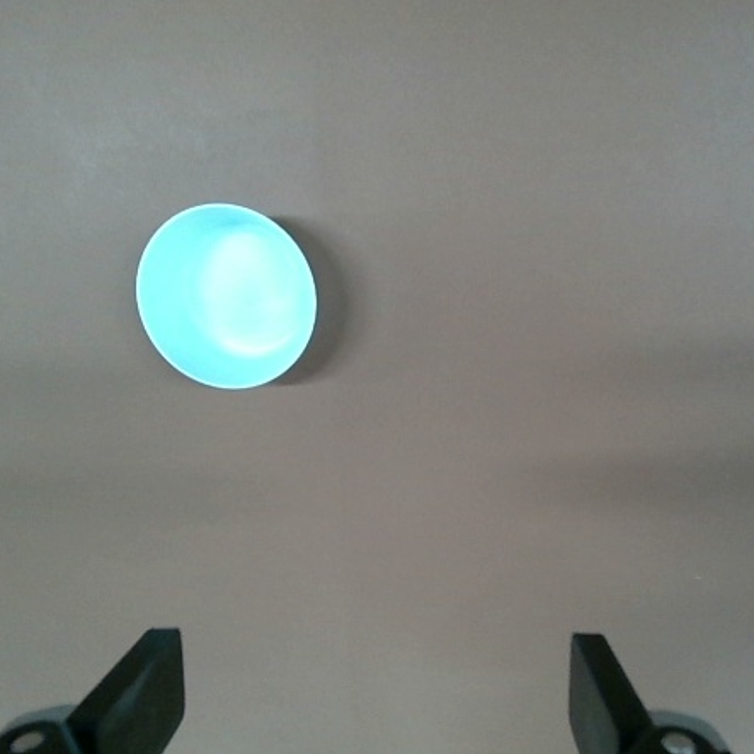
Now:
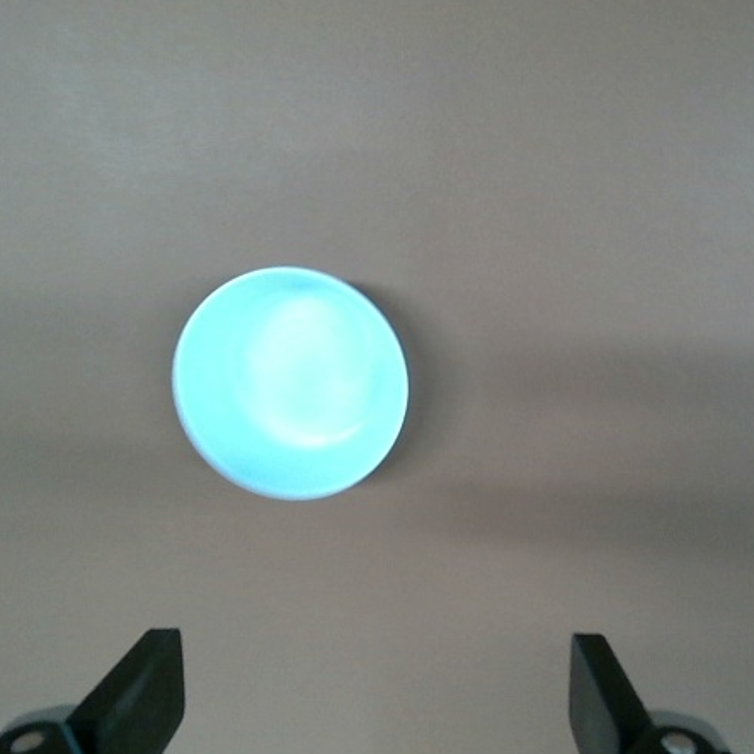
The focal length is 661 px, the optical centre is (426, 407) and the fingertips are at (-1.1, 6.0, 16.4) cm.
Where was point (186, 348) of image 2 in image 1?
[143, 275]
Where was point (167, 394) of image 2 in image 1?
[132, 317]
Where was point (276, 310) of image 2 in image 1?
[215, 246]
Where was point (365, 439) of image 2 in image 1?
[293, 343]
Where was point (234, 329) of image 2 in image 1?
[183, 261]
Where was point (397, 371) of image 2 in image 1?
[309, 284]
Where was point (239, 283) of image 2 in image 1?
[181, 219]
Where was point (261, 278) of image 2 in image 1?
[198, 214]
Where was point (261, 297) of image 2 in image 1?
[202, 234]
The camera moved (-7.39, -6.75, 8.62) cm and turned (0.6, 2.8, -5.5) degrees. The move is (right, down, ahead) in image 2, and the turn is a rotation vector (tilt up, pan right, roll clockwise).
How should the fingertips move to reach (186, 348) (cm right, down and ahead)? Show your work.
In image 1: (143, 275)
Lens distortion: small
Corrected for the turn = (143, 275) rotated by (-0.6, -2.8, 5.5) degrees = (119, 251)
Disparity in y = 251 − 348 = -97 px
Pixels from centre = 251 − 407 = -156 px
Depth = (focal length × move down − pixels from centre × move ahead) / disparity = (661 × (-6.75) − (-156) × 8.62) / (-97) = (-4461.75 − (-1344.72)) / (-97) = -3117.03 / (-97) = 32.1 cm
Right of the camera = (x − centre x) × depth / focal length = (186 − 426) × 32.1 / 661 = -11.7 cm
Down from the camera = (y − centre y) × depth / focal length = (348 − 407) × 32.1 / 661 = -2.9 cm
Offset = (right, down, depth) − fingertips = (-11.7, -2.9, 32.1) − (-1.1, 6.0, 16.4) = (-10.6, -8.9, 15.7) cm
Between the fingers? no
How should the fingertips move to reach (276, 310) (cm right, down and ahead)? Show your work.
In image 1: (215, 246)
Lens distortion: small
Corrected for the turn = (215, 246) rotated by (-0.6, -2.8, 5.5) degrees = (196, 229)
Disparity in y = 229 − 310 = -81 px
Pixels from centre = 229 − 407 = -178 px
Depth = (focal length × move down − pixels from centre × move ahead) / disparity = (661 × (-6.75) − (-178) × 8.62) / (-81) = (-4461.75 − (-1534.36)) / (-81) = -2927.39 / (-81) = 36.1 cm
Right of the camera = (x − centre x) × depth / focal length = (276 − 426) × 36.1 / 661 = -8.2 cm
Down from the camera = (y − centre y) × depth / focal length = (310 − 407) × 36.1 / 661 = -5.3 cm
Offset = (right, down, depth) − fingertips = (-8.2, -5.3, 36.1) − (-1.1, 6.0, 16.4) = (-7.1, -11.3, 19.7) cm
Between the fingers? no
